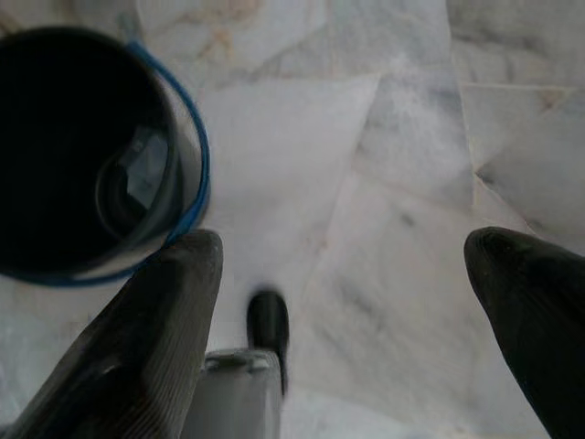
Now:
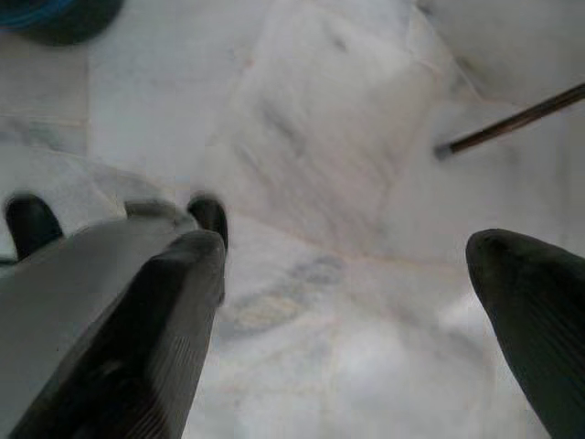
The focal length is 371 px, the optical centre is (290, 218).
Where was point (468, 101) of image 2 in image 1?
hidden
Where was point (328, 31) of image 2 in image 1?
[397, 209]
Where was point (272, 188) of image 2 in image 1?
[355, 365]
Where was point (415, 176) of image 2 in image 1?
hidden
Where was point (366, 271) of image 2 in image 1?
out of view
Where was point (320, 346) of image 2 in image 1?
out of view
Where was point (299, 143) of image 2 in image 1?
[378, 317]
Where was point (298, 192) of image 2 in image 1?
[381, 367]
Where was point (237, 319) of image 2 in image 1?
out of view
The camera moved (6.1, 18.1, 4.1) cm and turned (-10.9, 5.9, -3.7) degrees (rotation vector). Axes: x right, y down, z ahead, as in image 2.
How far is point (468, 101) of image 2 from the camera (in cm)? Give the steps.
Match in image 1: hidden, so can't triangulate
Depth ~ 65.9 cm
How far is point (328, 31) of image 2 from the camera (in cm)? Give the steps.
Match in image 1: (397, 209)
Lens distortion: small
Without the rotation = (397, 209) rotated by (10.9, -5.9, 3.7) degrees = (361, 144)
Disparity in y = 144 - 31 = 113 px
Pixels from centre = 144 - 218 = -74 px
Depth = (focal length * move down - pixels from centre * move ahead) / disparity = (371 * 18.1 - (-74) * 4.1) / 113 = (6715.1 - (-303.4)) / 113 = 7018.5 / 113 = 62.1 cm
